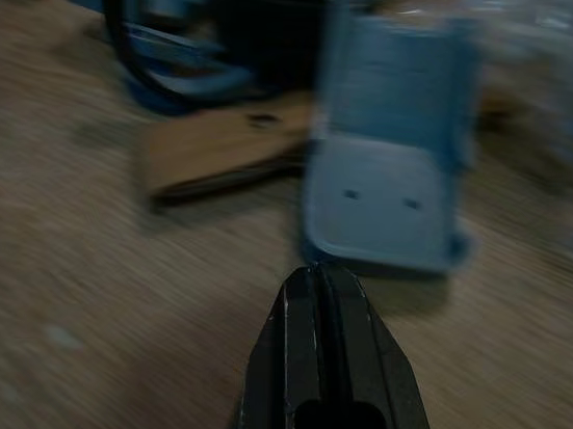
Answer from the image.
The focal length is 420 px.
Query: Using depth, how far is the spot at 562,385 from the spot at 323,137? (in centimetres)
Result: The distance is about 9.7 centimetres.
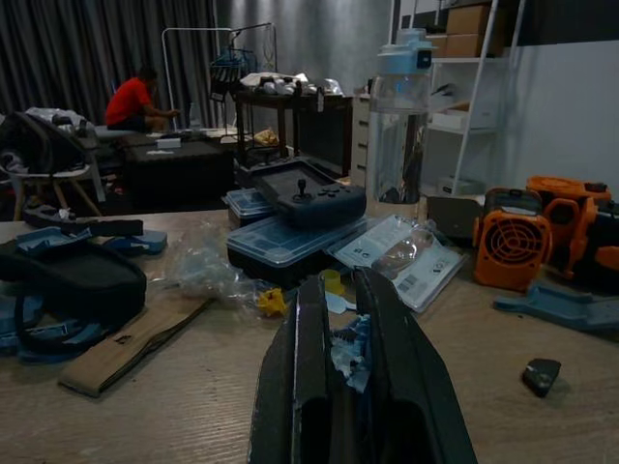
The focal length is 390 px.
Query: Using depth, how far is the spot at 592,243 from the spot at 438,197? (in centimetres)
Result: The distance is about 27.2 centimetres.
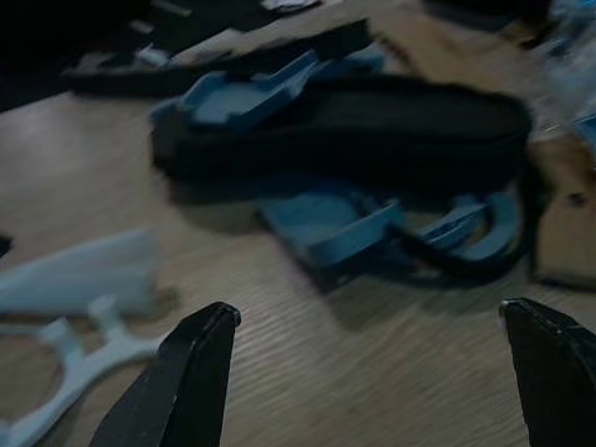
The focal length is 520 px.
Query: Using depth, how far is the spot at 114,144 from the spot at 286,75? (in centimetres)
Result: The distance is about 14.1 centimetres.
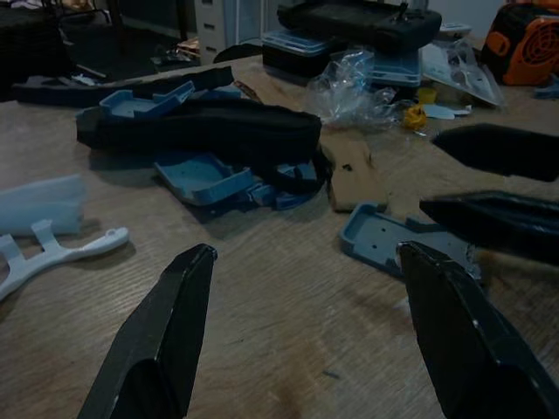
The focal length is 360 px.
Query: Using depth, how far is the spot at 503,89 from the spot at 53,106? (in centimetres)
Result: The distance is about 58.9 centimetres.
